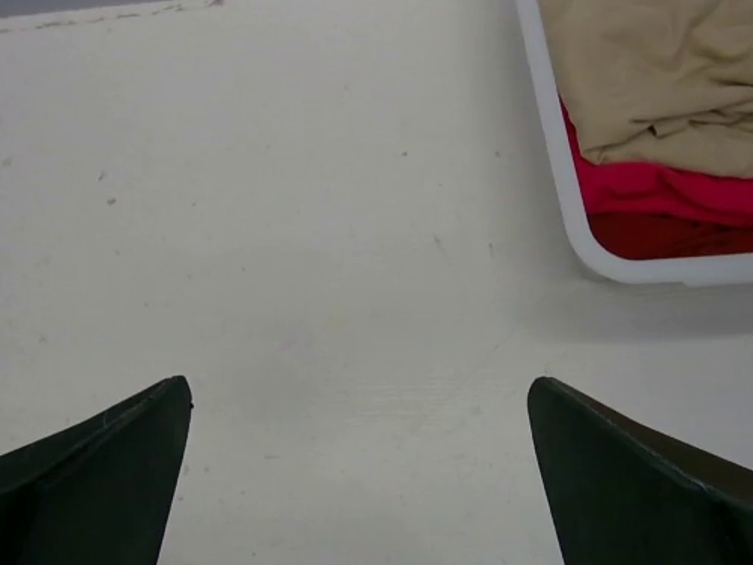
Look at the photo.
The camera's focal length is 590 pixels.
Question: If you read the photo like a line of Hebrew text, does the cloth at [693, 54] come after or before the middle?
Answer: before

Question: Suppose a half-photo thumbnail must exclude the part of the cloth at [693, 54]. Which half, left or right, should it show?
Answer: left

